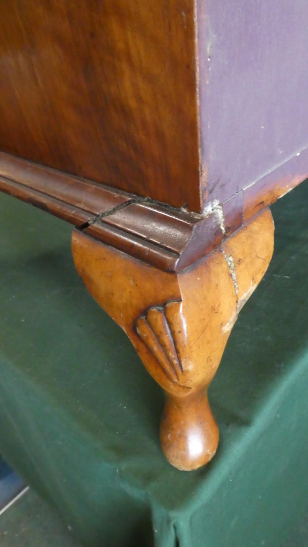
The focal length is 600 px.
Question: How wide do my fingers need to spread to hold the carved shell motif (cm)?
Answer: Roughly 3.3 centimetres.

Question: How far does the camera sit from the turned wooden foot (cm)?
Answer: Roughly 44.1 centimetres from the viewpoint.

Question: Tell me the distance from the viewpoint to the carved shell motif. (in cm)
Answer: Its depth is about 45.4 centimetres.

